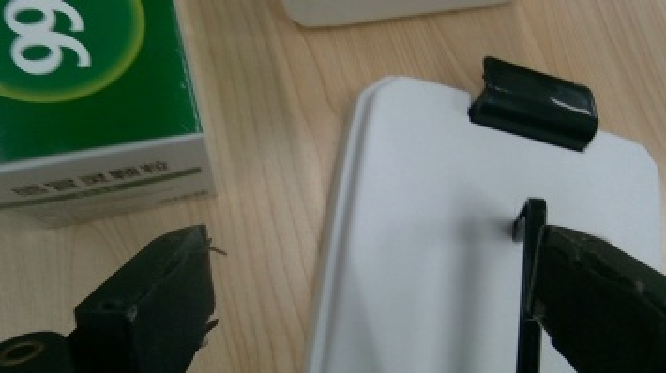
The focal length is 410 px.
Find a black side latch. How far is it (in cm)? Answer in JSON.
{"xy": [533, 105], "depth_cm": 20.1}
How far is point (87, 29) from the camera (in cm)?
12.1
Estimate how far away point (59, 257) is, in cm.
17.5
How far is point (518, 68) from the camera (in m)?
0.205
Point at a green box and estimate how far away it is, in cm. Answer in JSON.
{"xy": [75, 147], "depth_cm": 11.5}
